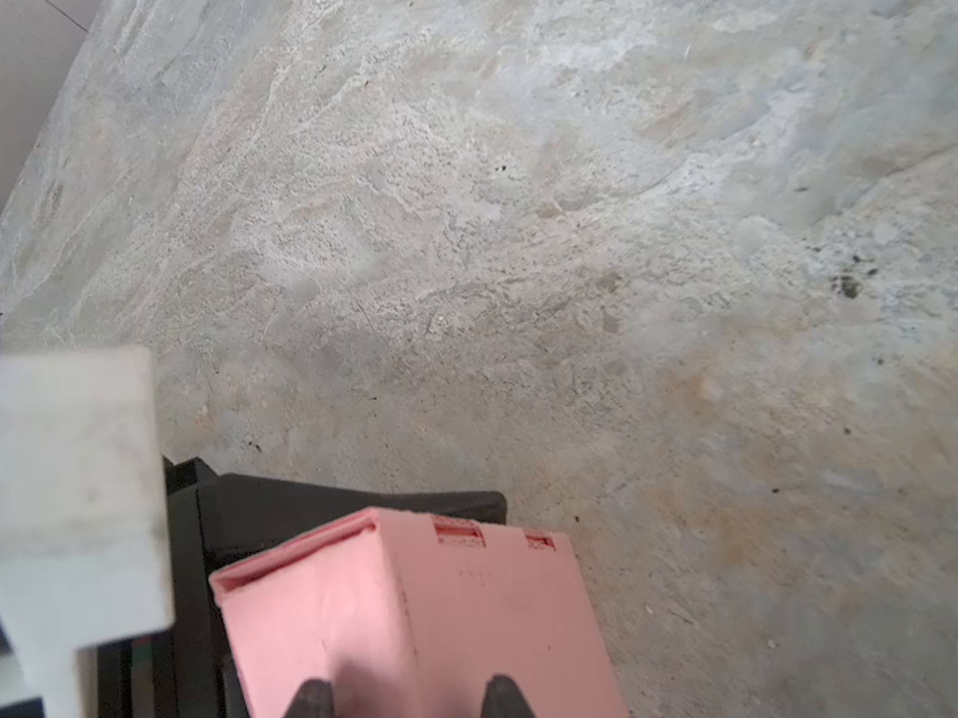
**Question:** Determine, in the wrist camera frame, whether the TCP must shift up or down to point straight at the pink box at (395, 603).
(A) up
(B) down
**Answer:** A

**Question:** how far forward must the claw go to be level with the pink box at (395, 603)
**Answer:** 0.6cm.

